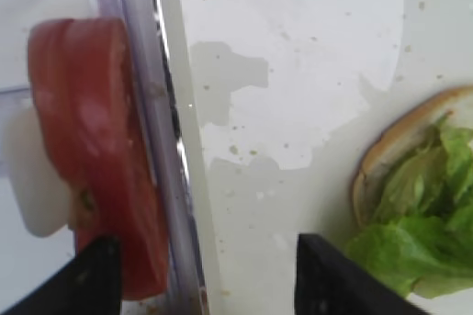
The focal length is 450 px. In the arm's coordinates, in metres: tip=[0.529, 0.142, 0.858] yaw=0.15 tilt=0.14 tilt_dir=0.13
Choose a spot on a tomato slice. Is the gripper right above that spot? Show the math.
Tomato slice: pixel (79, 58)
Spot straight below the gripper: (182, 163)
Offset right in the image ≈ -0.031 m
Offset up in the image ≈ 0.052 m
Image right, in the arm's axes = (cos(yaw), sin(yaw)) = (cos(0.15), sin(0.15)) = (0.989, 0.149)
Image up, in the arm's axes = (-sin(yaw), cos(yaw)) = (-0.149, 0.989)
Move = offset right × image right + offset up × image up = -0.031 × (0.989, 0.149) + 0.052 × (-0.149, 0.989) = (-0.038, 0.047) m
Target = tip + move = (0.529, 0.142) + (-0.038, 0.047) = (0.491, 0.189) m
Distance to move = √((-0.038)² + 0.047²) = 0.060 m
Lined up (within 0.02 m)? 0.060 ≥ 0.02, so no
